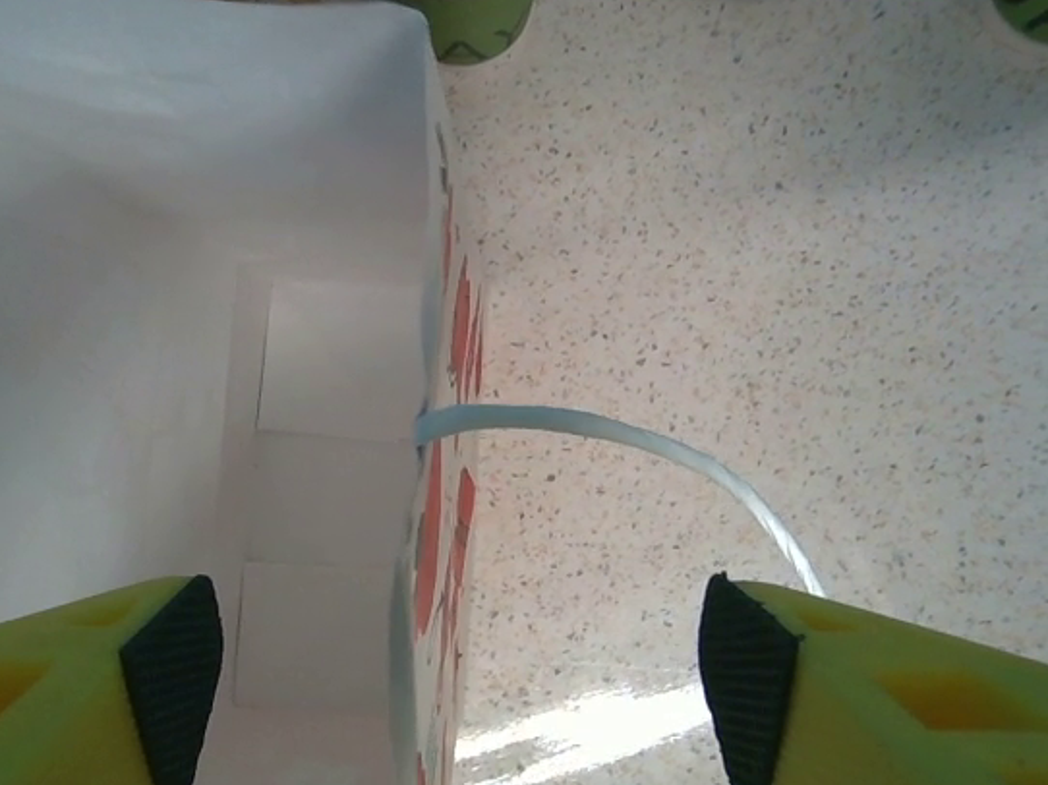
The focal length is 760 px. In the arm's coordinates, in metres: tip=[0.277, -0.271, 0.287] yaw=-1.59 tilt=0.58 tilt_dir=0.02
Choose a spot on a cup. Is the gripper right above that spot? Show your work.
Cup: at (476, 12)
Where the gripper would land: (475, 473)
Error right in the image ≈ 0.000 m
Error up in the image ≈ 0.191 m
Image right, in the arm's axes = (cos(yaw), sin(yaw)) = (cos(-1.59), sin(-1.59)) = (-0.019, -1.000)
Image up, in the arm's axes = (-sin(yaw), cos(yaw)) = (1.000, -0.019)
Move = error right * image right + error up * image up = 0.000 * (-0.019, -1.000) + 0.191 * (1.000, -0.019) = (0.191, -0.004) m
Goal = tip + move = (0.277, -0.271) + (0.191, -0.004) = (0.468, -0.275) m
Length of the move = sqrt(0.191^2 + (-0.004)^2) = 0.191 m
Lined up (within 0.02 m)? 0.191 >= 0.02, so no
